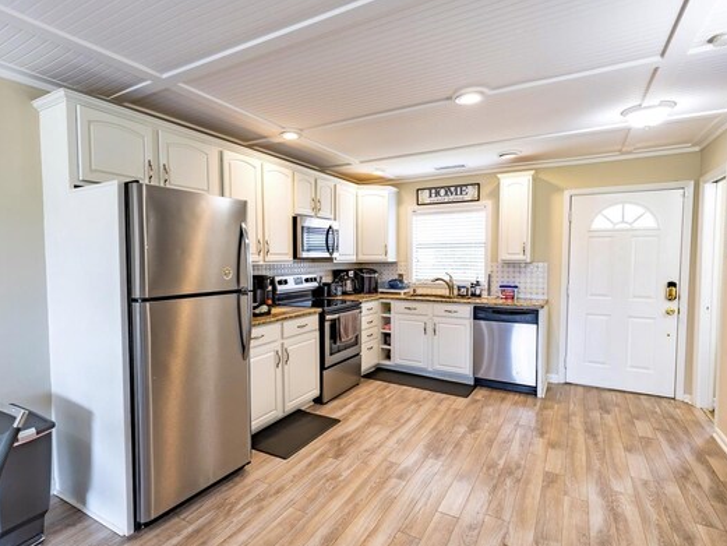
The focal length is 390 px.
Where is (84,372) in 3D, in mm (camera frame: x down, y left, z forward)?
(530, 1497, 1995)

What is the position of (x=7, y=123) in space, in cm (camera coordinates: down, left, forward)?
(-80, 191, 196)

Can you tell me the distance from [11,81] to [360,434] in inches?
124

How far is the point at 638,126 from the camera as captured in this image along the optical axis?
120 inches

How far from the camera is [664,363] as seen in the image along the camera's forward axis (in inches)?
159

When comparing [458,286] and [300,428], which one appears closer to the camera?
[300,428]

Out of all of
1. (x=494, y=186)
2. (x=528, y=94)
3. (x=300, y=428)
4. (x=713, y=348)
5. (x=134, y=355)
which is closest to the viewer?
(x=134, y=355)

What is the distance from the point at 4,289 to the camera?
6.44 ft

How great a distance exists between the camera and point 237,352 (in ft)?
7.83

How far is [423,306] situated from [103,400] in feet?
10.6

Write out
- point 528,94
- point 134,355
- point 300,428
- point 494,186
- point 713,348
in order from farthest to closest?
point 494,186 > point 713,348 > point 300,428 > point 528,94 > point 134,355

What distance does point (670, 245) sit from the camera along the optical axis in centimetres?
398

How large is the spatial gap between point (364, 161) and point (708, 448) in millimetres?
3620

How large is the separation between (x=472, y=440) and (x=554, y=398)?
137 centimetres

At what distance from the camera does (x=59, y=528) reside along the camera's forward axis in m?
1.92

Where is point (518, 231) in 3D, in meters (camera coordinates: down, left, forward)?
(-0.45, -1.64, 4.37)

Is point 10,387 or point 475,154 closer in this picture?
point 10,387

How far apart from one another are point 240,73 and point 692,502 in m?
3.45

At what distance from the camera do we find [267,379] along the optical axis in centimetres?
297

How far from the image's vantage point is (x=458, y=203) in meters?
4.82

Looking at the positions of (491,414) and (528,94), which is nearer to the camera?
(528,94)

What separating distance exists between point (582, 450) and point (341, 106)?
2.93m

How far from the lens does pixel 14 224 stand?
1994 mm
